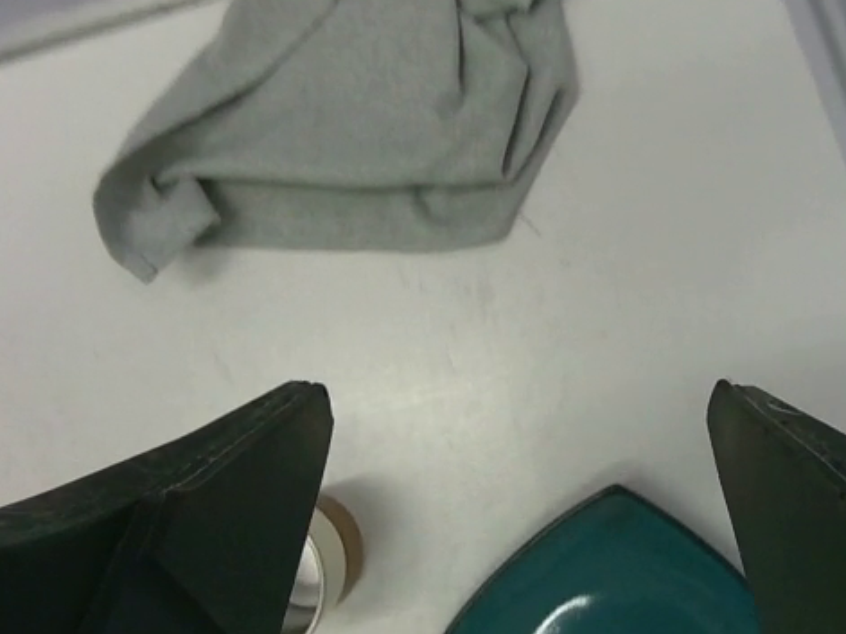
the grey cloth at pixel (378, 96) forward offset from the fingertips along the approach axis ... 11.5 in
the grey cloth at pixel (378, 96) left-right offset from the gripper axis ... left 3.4 in
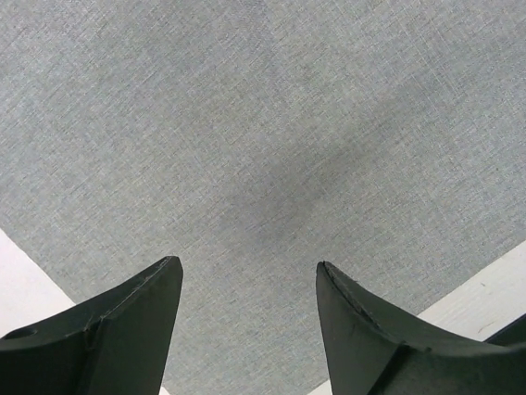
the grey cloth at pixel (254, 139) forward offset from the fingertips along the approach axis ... 4.9 in
